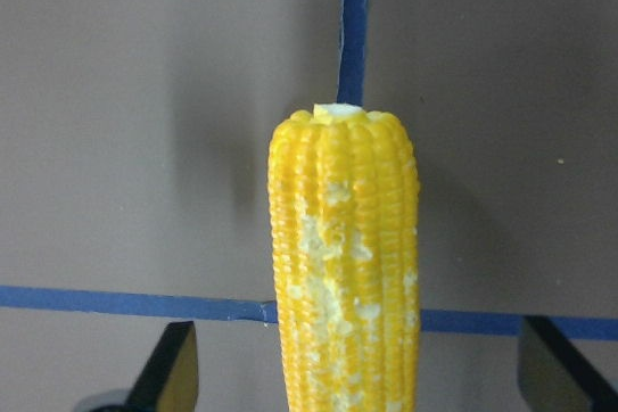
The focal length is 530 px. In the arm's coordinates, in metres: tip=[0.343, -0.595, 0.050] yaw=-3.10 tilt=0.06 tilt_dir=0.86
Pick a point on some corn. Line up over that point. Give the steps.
Corn: pixel (343, 253)
Where the gripper would land: (353, 319)
Offset right in the image ≈ -0.003 m
Offset up in the image ≈ 0.022 m
Image right, in the arm's axes = (cos(yaw), sin(yaw)) = (cos(-3.10), sin(-3.10)) = (-0.999, -0.042)
Image up, in the arm's axes = (-sin(yaw), cos(yaw)) = (0.042, -0.999)
Move = offset right × image right + offset up × image up = -0.003 × (-0.999, -0.042) + 0.022 × (0.042, -0.999) = (0.004, -0.022) m
Goal = tip + move = (0.343, -0.595) + (0.004, -0.022) = (0.347, -0.617) m
Distance to move = √(0.004² + (-0.022)²) = 0.022 m
Lined up before moving (within 0.02 m)? 0.022 ≥ 0.02, so no
